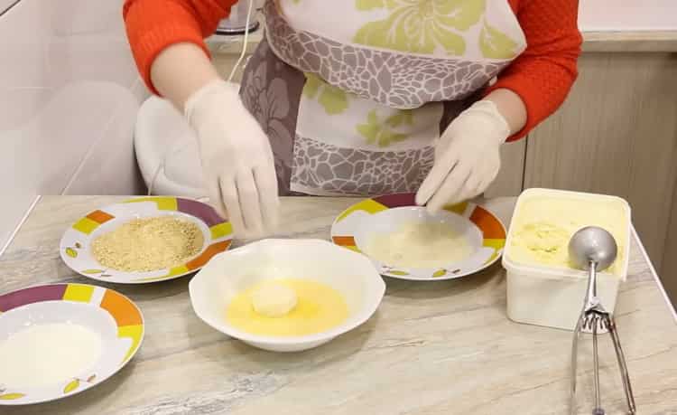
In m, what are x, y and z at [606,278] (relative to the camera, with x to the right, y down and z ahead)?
(0.27, 0.07, 0.78)

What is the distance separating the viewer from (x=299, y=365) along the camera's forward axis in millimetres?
779

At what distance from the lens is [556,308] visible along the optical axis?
817 mm

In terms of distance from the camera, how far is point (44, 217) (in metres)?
1.04

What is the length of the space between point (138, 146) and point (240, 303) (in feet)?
2.36

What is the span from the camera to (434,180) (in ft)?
3.10

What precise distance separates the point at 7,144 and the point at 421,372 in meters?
0.59

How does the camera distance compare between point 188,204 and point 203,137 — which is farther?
point 188,204

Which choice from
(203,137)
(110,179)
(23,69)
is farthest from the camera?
(110,179)

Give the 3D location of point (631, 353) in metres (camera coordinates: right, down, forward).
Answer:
(0.30, 0.15, 0.79)

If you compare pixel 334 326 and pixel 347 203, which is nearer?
pixel 334 326

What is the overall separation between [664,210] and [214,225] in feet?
4.64

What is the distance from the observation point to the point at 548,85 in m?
1.06

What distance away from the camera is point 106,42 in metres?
1.38

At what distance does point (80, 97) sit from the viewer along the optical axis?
4.02 ft

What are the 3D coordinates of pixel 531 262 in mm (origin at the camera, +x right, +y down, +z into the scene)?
(205, 58, 813)

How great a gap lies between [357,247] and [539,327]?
239 mm

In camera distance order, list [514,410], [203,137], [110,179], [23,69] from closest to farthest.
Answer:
[514,410] → [203,137] → [23,69] → [110,179]

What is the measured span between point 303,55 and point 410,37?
153 millimetres

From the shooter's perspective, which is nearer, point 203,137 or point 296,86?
point 203,137

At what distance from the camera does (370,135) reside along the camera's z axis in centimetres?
112

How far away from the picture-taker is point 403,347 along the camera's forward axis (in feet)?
2.63

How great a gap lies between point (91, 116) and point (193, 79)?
18.0 inches
